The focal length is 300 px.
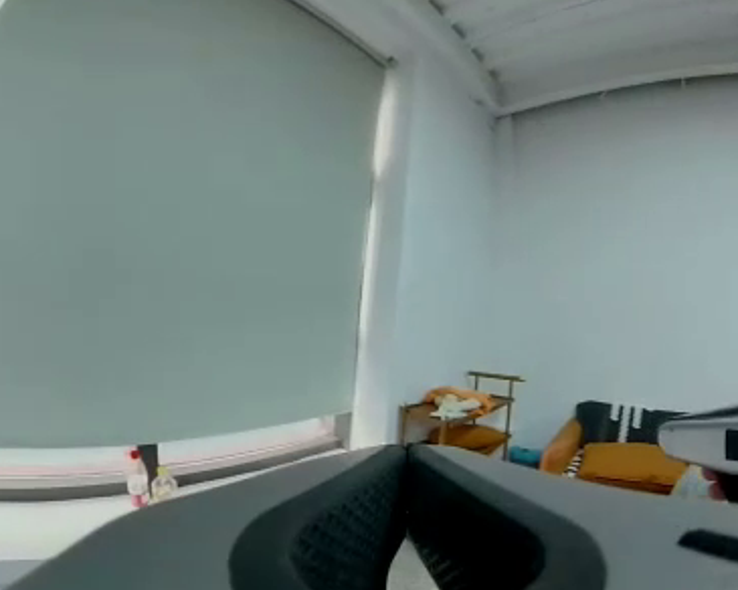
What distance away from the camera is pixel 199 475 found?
1.142 m

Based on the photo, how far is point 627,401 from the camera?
1.587 meters

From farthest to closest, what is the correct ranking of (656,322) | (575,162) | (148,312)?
(575,162) > (656,322) > (148,312)

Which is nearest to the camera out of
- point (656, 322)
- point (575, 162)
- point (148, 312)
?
point (148, 312)

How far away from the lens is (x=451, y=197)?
1876 millimetres

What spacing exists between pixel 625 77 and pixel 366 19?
6.277 feet

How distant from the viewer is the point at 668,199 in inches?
58.74

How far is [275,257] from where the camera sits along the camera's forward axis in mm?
1299

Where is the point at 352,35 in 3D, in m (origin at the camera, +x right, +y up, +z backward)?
(-0.134, 1.527, -1.499)

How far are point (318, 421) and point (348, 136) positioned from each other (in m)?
1.583

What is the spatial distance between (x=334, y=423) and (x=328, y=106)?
5.722ft

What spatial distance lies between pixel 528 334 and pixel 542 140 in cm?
162.5

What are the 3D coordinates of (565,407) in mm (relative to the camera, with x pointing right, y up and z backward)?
(1403, -829, -1888)

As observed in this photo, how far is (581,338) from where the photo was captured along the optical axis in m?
1.872

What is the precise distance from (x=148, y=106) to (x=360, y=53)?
4.130 ft

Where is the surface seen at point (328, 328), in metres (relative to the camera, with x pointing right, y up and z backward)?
(-0.198, -0.162, -1.499)

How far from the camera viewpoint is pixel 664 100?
145.1 cm

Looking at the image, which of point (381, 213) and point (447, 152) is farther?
point (447, 152)

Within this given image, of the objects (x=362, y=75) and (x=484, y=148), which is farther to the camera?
(x=484, y=148)

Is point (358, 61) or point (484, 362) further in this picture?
point (484, 362)

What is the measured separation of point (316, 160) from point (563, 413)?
90.39 inches

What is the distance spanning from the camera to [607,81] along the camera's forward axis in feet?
5.304

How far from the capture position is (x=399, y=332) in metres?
1.536
